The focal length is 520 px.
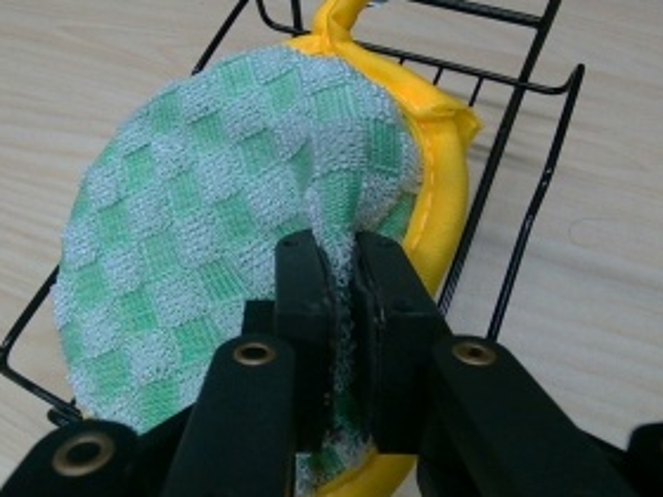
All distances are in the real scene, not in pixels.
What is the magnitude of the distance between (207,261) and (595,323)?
0.162 metres

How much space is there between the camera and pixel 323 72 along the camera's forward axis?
0.123 meters

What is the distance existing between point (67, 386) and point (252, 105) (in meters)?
0.155

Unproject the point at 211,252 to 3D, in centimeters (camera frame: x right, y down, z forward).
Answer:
(-2.9, 0.1, 12.2)

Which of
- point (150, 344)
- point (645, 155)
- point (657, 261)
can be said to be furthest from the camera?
point (645, 155)

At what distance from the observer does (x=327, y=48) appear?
0.161 metres

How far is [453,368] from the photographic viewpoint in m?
0.070

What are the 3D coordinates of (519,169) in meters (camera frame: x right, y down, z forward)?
(0.085, -0.036, 0.243)

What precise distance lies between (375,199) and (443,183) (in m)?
0.022

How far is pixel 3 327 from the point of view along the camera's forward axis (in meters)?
0.223

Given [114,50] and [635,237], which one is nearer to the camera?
[635,237]

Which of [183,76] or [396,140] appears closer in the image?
[396,140]

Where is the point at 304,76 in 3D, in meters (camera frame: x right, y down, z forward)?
(-0.007, -0.042, 0.125)

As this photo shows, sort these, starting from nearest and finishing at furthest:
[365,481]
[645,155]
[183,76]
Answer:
[365,481] → [645,155] → [183,76]

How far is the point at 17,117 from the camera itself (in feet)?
0.914

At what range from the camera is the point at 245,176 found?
12.5 cm

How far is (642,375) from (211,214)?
0.173 m

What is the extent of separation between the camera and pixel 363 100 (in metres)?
0.113

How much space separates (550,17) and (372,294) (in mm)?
168

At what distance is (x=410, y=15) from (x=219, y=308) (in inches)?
9.36

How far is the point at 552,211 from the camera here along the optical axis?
0.233 metres

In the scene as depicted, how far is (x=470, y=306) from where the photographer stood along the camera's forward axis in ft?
0.710

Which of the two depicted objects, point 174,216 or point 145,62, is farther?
point 145,62
